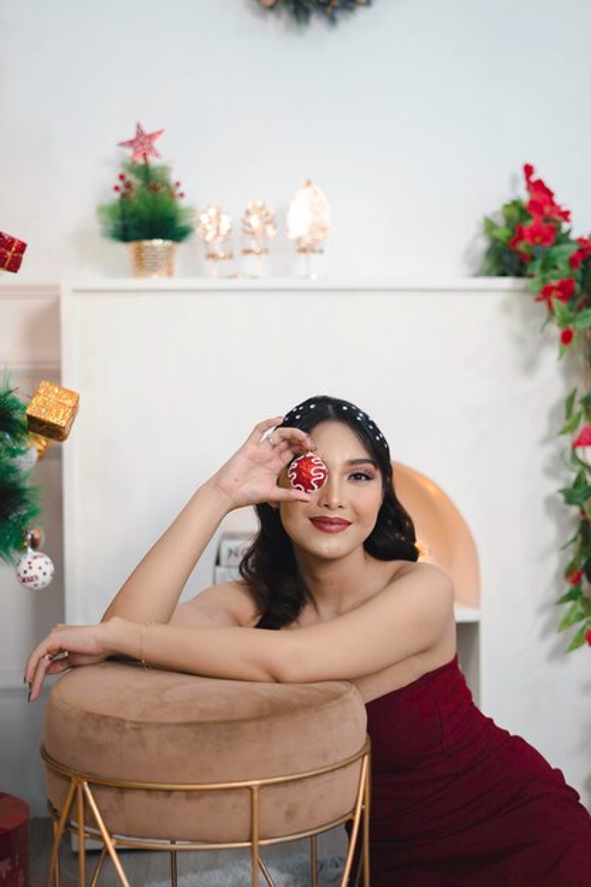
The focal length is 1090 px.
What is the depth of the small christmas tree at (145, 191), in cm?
286.5
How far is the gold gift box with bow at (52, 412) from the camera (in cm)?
185.2
